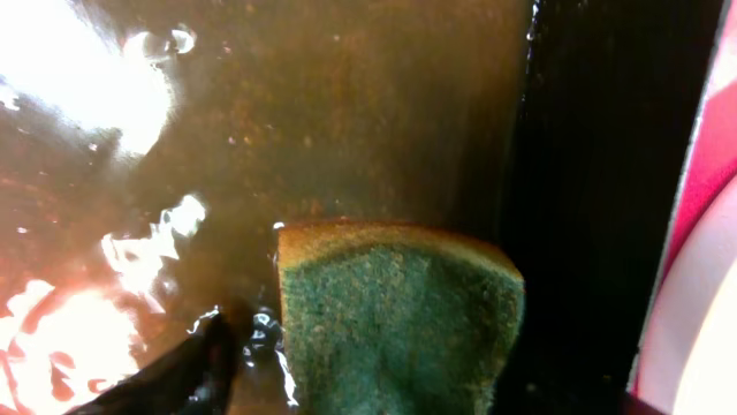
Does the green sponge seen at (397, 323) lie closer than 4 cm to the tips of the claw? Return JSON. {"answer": true}
